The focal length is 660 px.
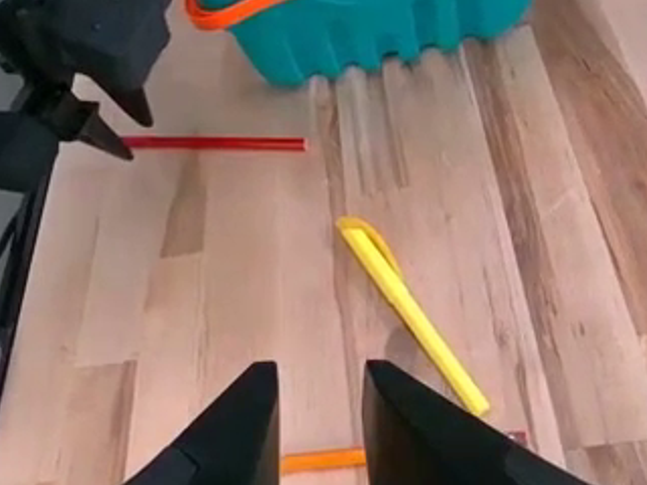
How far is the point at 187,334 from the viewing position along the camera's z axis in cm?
38.0

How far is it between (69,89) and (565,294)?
0.28m

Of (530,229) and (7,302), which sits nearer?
(530,229)

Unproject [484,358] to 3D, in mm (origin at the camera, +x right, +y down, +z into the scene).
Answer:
(79, 58, 330)

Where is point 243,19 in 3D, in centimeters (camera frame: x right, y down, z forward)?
(-4.8, -13.1, 38.9)

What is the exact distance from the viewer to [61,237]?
45.0cm

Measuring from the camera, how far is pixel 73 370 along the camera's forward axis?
385 mm

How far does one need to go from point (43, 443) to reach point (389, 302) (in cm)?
21.4

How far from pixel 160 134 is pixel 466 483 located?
45.1 cm

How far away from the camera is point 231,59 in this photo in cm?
50.9

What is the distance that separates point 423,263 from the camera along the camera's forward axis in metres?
0.37

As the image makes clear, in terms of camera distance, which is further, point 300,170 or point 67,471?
point 300,170

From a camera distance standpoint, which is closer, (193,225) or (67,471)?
(67,471)

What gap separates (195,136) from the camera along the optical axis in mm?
471

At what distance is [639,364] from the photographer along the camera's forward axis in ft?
1.02

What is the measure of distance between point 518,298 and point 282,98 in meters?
0.22

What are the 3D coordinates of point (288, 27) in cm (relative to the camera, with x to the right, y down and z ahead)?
(-2.2, -13.1, 40.7)

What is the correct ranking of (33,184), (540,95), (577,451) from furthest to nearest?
(540,95), (33,184), (577,451)

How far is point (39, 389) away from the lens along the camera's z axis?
383 mm

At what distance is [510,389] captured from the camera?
1.046 ft

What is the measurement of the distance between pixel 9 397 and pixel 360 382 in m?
0.22

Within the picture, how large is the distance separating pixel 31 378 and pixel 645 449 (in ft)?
1.10

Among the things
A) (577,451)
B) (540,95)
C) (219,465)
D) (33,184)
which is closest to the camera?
(219,465)
